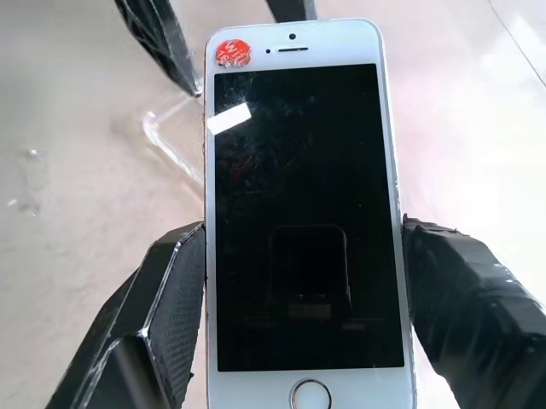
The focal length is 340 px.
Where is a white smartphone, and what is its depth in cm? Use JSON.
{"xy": [304, 221], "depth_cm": 9.3}
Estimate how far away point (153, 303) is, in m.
0.06
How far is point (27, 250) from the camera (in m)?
0.15
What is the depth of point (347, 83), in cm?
10.3
